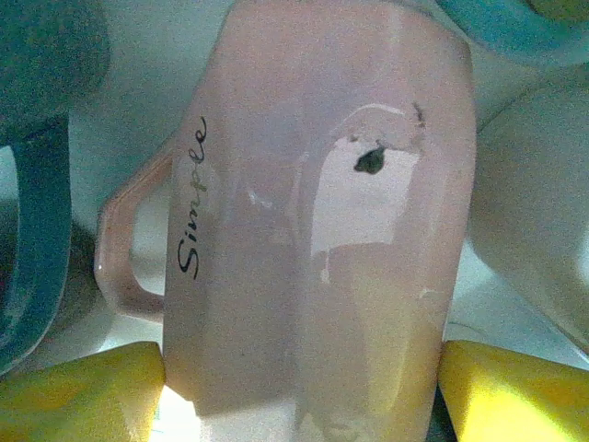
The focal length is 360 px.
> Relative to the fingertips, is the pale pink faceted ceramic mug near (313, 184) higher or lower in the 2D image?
Higher
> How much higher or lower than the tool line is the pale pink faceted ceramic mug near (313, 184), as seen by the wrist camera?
Up 5.0 cm
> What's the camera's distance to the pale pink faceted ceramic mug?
6.5 cm
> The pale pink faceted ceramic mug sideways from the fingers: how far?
Right 0.2 cm
